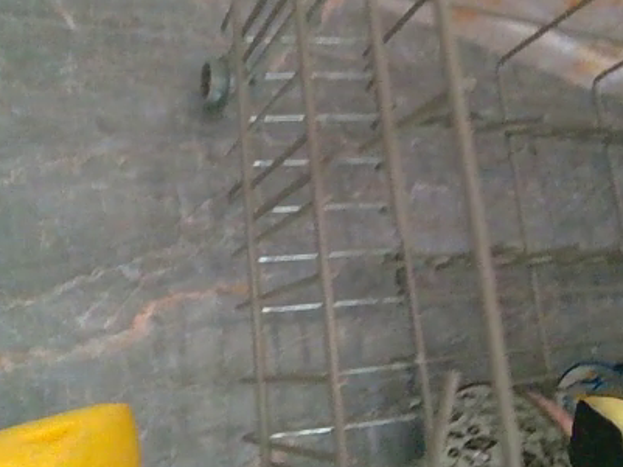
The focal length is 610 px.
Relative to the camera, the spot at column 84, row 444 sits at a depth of 3.2 inches.
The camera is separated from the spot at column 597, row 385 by 15.8 inches.
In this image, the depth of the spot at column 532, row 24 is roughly 19.6 inches.
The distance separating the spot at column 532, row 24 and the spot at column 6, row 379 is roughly 18.1 inches.
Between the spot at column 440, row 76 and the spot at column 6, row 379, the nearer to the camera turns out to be the spot at column 6, row 379.
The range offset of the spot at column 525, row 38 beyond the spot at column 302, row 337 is 4.8 inches.
